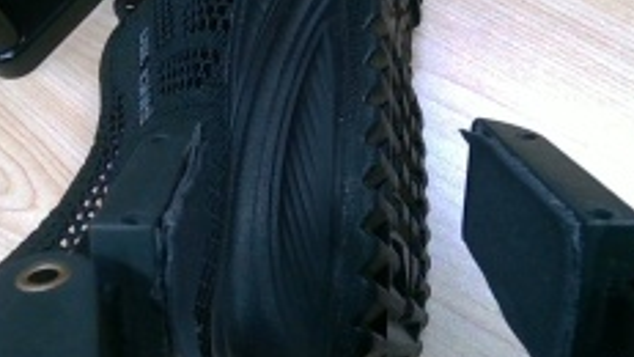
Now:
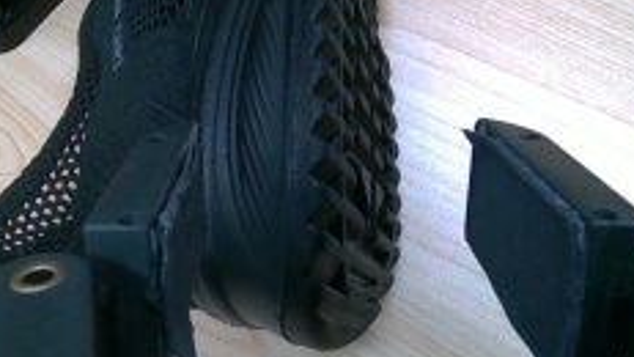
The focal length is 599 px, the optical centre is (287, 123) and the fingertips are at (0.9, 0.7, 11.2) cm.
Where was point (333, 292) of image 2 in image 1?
out of view
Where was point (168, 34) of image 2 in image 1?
[203, 97]
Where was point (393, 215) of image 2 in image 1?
[424, 280]
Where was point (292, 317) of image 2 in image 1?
out of view
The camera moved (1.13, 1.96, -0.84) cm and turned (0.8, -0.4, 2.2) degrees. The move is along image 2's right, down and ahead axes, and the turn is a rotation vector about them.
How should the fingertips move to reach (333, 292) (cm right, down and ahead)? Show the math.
In image 1: out of view, so can't triangulate
Depth ≈ 13.7 cm
Right of the camera = (x - centre x) · depth / focal length = (333 - 287) · 13.7 / 599 = 1.1 cm
Down from the camera = (y - centre y) · depth / focal length = (292 - 123) · 13.7 / 599 = 3.9 cm
Offset = (right, down, depth) - fingertips = (1.1, 3.9, 13.7) - (0.9, 0.7, 11.2) = (0.2, 3.2, 2.5) cm
Would closing now pinch that exact spot? no
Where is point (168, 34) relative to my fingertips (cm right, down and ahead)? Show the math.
In image 1: (203, 97)
Lens distortion: small
Corrected for the turn = (203, 97) rotated by (-0.8, 0.4, -2.2) degrees = (207, 109)
Disparity in y = 109 - 34 = 75 px
Pixels from centre = 109 - 123 = -14 px
Depth = (focal length · move down - pixels from centre · move ahead) / disparity = (599 · 1.96 - (-14) · (-0.84)) / 75 = (1174.04 - 11.76) / 75 = 1162.28 / 75 = 15.5 cm
Right of the camera = (x - centre x) · depth / focal length = (168 - 287) · 15.5 / 599 = -3.1 cm
Down from the camera = (y - centre y) · depth / focal length = (34 - 123) · 15.5 / 599 = -2.3 cm
Offset = (right, down, depth) - fingertips = (-3.1, -2.3, 15.5) - (0.9, 0.7, 11.2) = (-4.0, -3.0, 4.3) cm
Would closing now pinch that exact spot? no
